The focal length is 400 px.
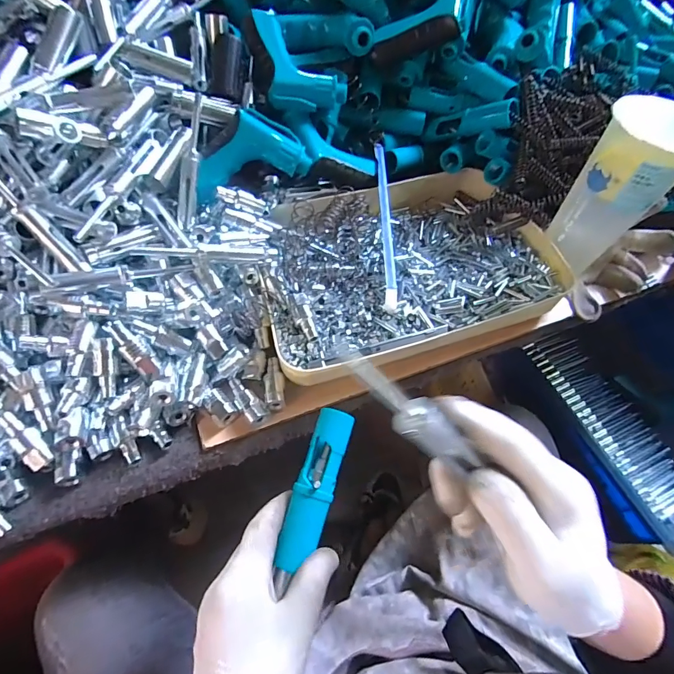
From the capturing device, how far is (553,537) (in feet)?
0.66

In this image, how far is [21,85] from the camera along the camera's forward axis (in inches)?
13.82

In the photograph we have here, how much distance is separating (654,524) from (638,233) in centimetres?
36.5

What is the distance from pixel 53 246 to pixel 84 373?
0.373 ft

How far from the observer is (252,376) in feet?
1.27

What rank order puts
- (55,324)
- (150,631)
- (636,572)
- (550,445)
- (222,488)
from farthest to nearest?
(222,488)
(550,445)
(150,631)
(55,324)
(636,572)

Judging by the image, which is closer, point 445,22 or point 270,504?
point 270,504

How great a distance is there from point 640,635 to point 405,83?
0.57 meters

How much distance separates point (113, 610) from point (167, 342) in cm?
28.7

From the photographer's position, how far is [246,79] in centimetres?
45.6

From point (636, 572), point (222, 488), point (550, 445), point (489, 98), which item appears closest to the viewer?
point (636, 572)

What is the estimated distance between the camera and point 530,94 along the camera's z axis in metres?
0.46

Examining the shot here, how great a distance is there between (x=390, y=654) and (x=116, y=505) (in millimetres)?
281

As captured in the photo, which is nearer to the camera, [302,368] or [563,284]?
[302,368]

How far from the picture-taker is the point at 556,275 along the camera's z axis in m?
0.44

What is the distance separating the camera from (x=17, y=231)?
0.35 meters

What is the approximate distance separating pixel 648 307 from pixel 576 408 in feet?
0.76

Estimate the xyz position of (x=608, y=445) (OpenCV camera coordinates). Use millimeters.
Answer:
(420, 167, 611)

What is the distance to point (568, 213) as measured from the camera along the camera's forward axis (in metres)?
0.41

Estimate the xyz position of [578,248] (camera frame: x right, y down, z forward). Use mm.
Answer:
(263, -97, 432)

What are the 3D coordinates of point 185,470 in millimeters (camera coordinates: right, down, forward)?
(-138, 121, 360)

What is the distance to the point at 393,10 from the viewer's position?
1.632 feet

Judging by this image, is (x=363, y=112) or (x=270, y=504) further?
(x=363, y=112)
